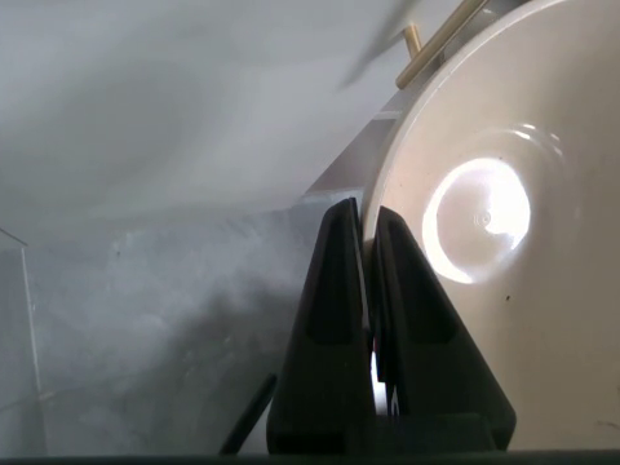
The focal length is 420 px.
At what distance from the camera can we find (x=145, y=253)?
2.540 feet

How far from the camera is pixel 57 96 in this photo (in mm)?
288

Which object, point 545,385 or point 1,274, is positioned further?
point 1,274

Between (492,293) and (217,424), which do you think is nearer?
(492,293)

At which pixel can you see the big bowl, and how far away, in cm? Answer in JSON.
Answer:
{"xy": [567, 233], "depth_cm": 17.9}

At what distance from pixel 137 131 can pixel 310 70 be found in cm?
15.3

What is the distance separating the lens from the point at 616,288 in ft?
0.55

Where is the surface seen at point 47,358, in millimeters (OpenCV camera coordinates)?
(-426, 205, 701)

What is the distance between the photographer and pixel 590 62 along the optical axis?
5.55 inches

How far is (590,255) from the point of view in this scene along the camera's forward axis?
175mm

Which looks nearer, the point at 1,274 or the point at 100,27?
the point at 100,27

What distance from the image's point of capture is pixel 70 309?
722mm

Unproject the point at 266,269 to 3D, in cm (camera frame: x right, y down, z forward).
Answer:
(-8.5, 7.4, 84.5)

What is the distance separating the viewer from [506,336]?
178 millimetres

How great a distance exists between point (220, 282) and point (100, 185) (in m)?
0.39

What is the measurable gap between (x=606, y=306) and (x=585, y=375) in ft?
0.10

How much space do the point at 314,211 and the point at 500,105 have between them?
0.75 m

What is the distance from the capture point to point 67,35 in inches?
9.34
